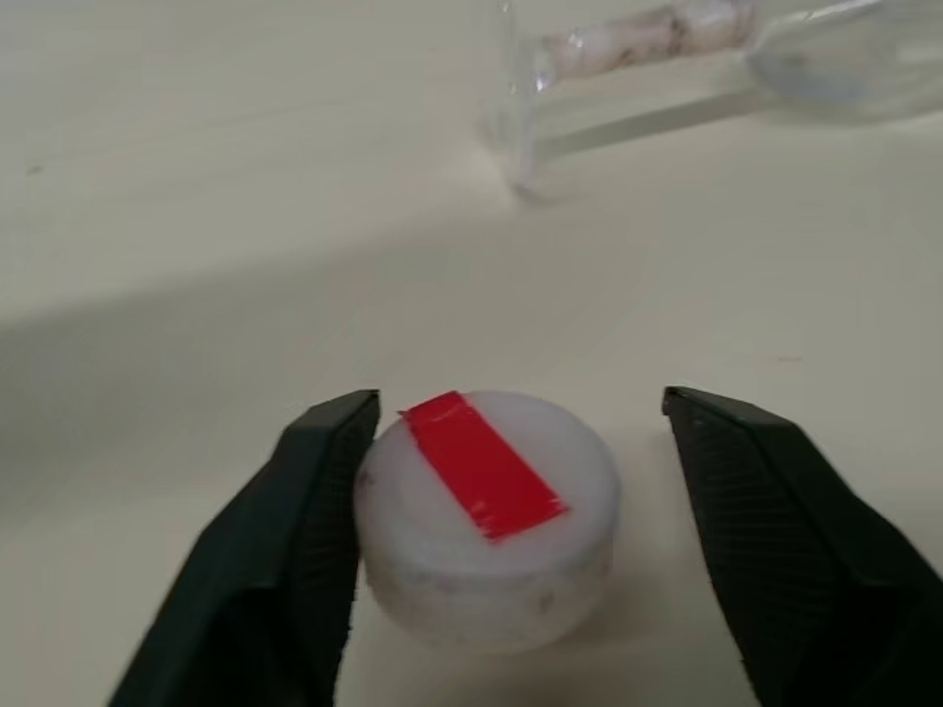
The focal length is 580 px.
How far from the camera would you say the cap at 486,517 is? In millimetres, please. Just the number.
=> 74
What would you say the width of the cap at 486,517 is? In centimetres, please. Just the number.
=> 3.5
